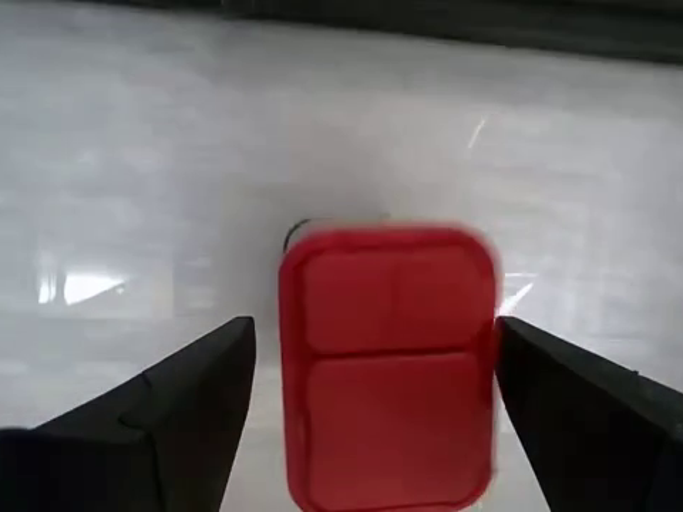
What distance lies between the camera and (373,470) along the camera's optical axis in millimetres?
100

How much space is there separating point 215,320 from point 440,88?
0.404ft

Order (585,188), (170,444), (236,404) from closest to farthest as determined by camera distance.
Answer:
1. (170,444)
2. (236,404)
3. (585,188)

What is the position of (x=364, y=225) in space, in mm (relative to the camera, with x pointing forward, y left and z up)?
(178, -9, 12)

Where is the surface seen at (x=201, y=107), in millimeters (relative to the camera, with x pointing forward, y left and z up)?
(168, 51, 54)

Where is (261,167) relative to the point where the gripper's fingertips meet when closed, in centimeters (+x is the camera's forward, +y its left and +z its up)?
(6.3, 3.9, 5.3)

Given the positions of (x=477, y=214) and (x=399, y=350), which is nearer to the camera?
(x=399, y=350)

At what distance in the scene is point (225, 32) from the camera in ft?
0.542

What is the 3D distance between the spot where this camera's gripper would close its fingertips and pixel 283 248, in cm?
7.7

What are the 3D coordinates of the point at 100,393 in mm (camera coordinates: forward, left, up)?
(176, 93, -53)

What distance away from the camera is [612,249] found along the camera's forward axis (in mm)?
189

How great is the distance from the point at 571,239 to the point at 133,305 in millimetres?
175

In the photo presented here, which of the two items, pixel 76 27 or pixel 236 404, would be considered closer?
pixel 236 404

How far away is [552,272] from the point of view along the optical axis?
188 mm

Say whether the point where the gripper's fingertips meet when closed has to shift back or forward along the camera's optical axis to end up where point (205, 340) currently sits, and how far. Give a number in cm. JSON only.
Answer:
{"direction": "back", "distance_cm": 2.1}

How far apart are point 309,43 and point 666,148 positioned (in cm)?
14.8

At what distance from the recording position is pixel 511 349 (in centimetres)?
9.5

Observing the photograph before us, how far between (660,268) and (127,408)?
209 millimetres

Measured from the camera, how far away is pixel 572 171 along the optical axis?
7.21 inches

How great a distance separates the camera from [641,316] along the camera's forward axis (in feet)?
0.636

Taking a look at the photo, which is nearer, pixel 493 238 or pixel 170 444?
pixel 170 444

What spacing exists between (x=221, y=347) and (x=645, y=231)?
183 millimetres

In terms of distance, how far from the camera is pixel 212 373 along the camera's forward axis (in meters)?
0.076

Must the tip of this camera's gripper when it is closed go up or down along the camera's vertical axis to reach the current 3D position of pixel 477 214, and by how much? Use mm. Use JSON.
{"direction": "up", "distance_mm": 37}

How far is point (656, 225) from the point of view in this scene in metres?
0.189

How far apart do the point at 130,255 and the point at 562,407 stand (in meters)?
0.152

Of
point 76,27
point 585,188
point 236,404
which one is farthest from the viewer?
point 585,188
